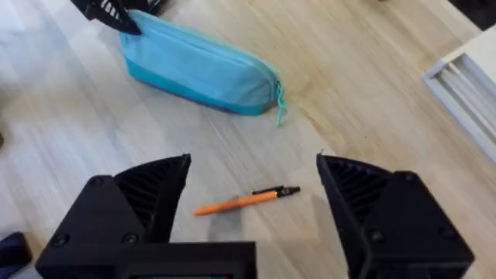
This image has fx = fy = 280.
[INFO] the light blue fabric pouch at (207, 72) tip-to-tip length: 248 mm
